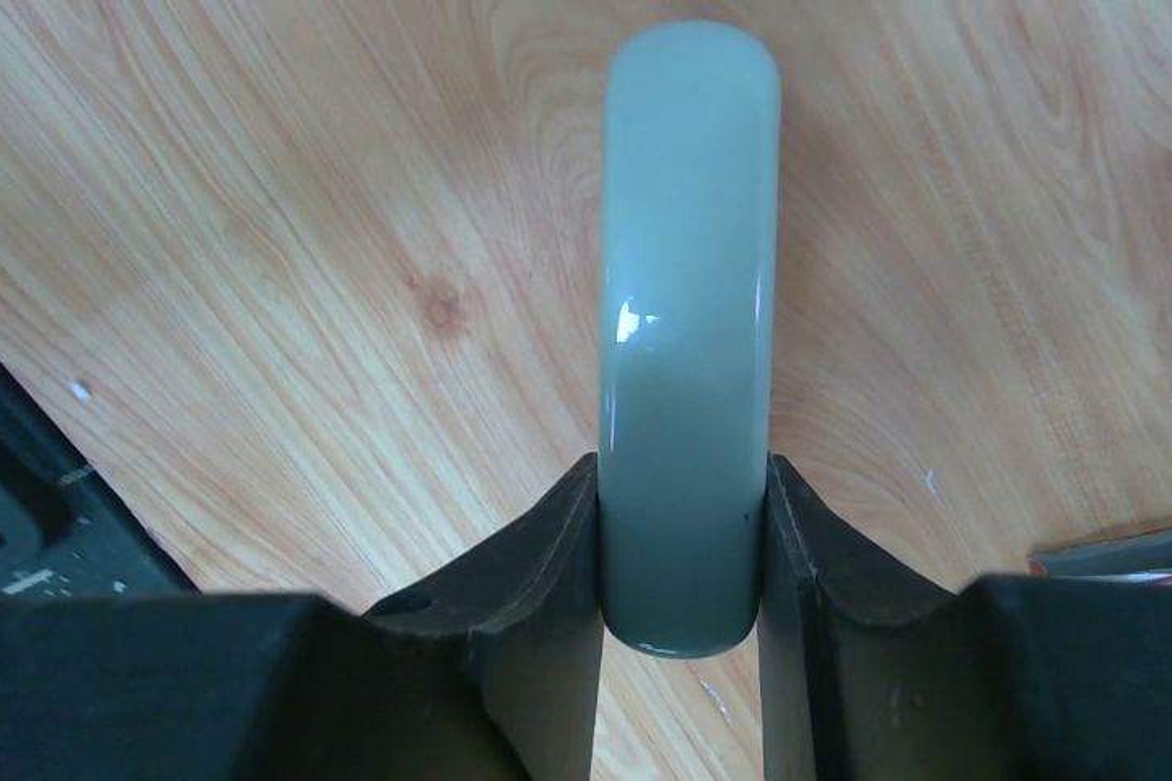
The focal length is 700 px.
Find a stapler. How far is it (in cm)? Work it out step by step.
Location: (689, 244)
Edge pixels: (599, 337), (770, 341)
Span in the image = √((770 − 599)² + (341 − 337)²) = 171 px
Actual span ≈ 2.6 cm
Distance = focal length × actual span / span in the image = 700 × 2.6 / 171 = 10.6 cm
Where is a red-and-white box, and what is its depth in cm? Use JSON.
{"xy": [1133, 557], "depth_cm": 16.7}
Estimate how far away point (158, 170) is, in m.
0.16
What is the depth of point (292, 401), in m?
0.18
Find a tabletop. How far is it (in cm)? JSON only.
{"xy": [288, 210], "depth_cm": 16.3}
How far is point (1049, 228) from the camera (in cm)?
14.9
